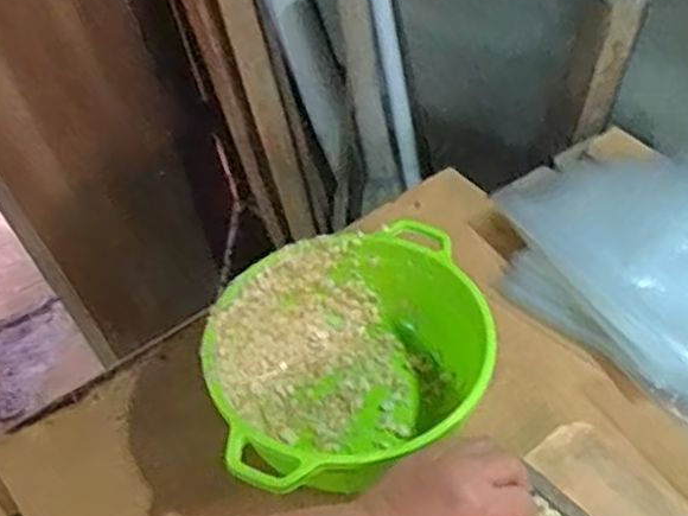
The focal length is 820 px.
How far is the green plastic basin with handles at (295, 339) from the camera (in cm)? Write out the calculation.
Edges: (200, 355), (496, 355)
Real size ≈ 23.1 cm
Size in the image = 496 - 200 = 296 px
Distance = focal length × real size / size in the image = 820 × 23.1 / 296 = 64.0 cm
